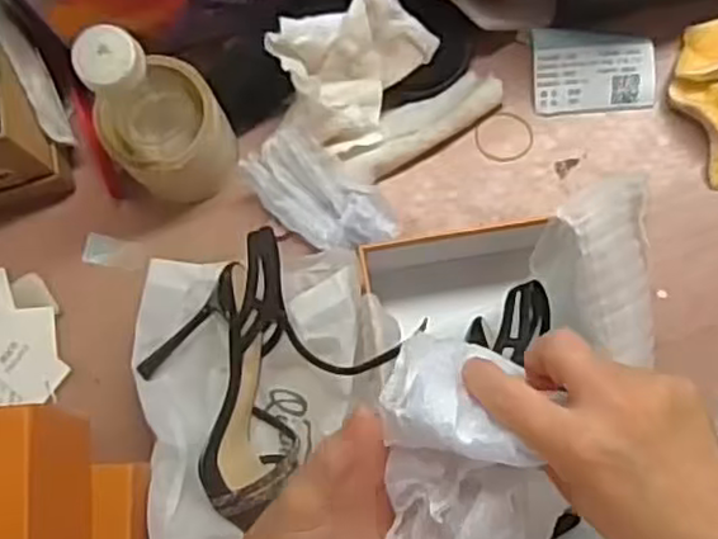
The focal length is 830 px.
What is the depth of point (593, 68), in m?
0.679
